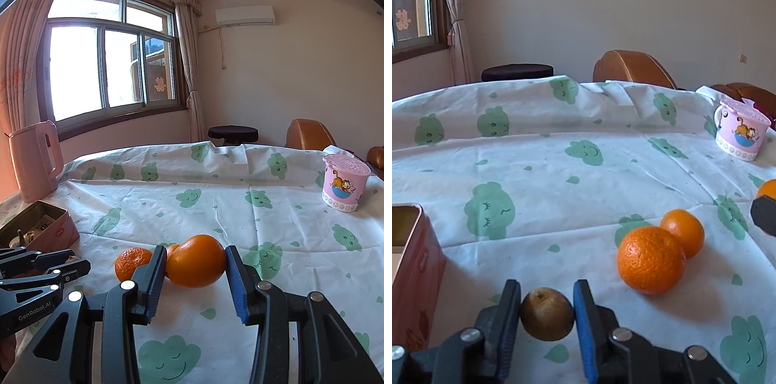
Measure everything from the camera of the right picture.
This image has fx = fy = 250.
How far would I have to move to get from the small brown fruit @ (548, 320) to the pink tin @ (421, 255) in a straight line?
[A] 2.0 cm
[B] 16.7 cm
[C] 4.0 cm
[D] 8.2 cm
D
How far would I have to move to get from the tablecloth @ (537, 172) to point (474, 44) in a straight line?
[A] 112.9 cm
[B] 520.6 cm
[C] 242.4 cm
C
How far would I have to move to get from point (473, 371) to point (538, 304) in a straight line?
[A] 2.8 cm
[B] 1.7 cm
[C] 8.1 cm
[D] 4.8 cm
D
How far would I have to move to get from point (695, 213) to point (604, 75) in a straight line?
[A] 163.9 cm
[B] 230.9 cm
A
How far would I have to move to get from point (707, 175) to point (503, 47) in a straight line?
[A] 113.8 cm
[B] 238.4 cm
B
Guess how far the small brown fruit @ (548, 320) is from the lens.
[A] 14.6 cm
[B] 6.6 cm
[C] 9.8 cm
C
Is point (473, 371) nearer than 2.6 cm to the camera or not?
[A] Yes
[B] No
B
